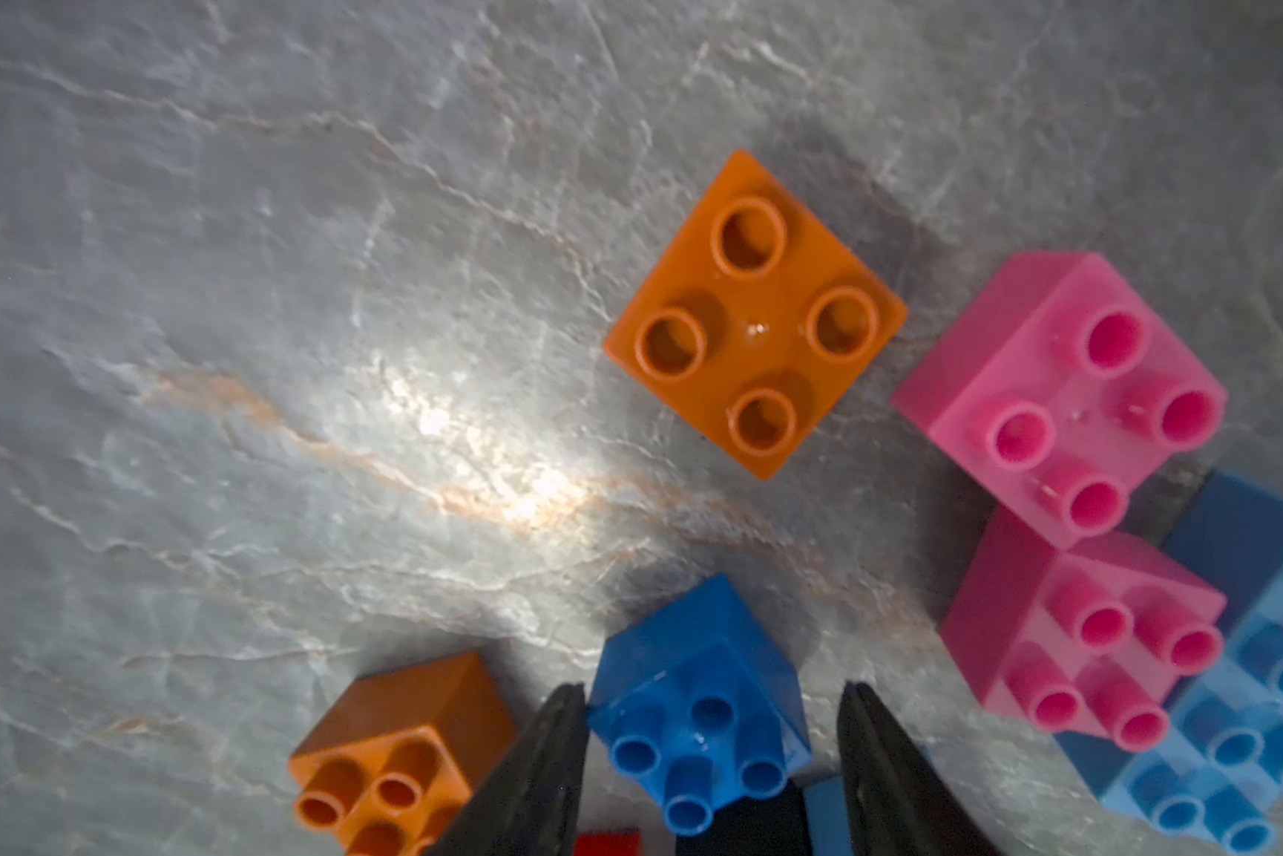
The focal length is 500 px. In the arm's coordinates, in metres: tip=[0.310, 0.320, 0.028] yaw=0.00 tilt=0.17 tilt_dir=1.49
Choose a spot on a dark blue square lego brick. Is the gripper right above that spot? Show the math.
Dark blue square lego brick: at (697, 700)
Spot straight below the gripper: (711, 717)
Error right in the picture ≈ -0.003 m
Error up in the picture ≈ 0.010 m
Picture right, in the arm's axes = (cos(yaw), sin(yaw)) = (cos(0.00), sin(0.00)) = (1.000, 0.000)
Picture up, in the arm's axes = (-sin(yaw), cos(yaw)) = (0.000, 1.000)
Move = error right * picture right + error up * picture up = -0.003 * (1.000, 0.000) + 0.010 * (0.000, 1.000) = (-0.003, 0.010) m
New position = tip + move = (0.310, 0.320) + (-0.003, 0.010) = (0.307, 0.330) m
Distance to move = sqrt((-0.003)^2 + 0.010^2) = 0.010 m
Lined up (within 0.02 m)? 0.010 < 0.02, so yes
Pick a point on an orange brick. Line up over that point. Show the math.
Orange brick: at (756, 323)
Spot straight below the gripper: (711, 717)
Error right in the picture ≈ 0.006 m
Error up in the picture ≈ 0.069 m
Picture right, in the arm's axes = (cos(yaw), sin(yaw)) = (cos(0.00), sin(0.00)) = (1.000, 0.000)
Picture up, in the arm's axes = (-sin(yaw), cos(yaw)) = (0.000, 1.000)
Move = error right * picture right + error up * picture up = 0.006 * (1.000, 0.000) + 0.069 * (0.000, 1.000) = (0.006, 0.069) m
New position = tip + move = (0.310, 0.320) + (0.006, 0.069) = (0.316, 0.389) m
Distance to move = sqrt(0.006^2 + 0.069^2) = 0.069 m
Lined up to begin with (within 0.02 m)? 0.069 >= 0.02, so no
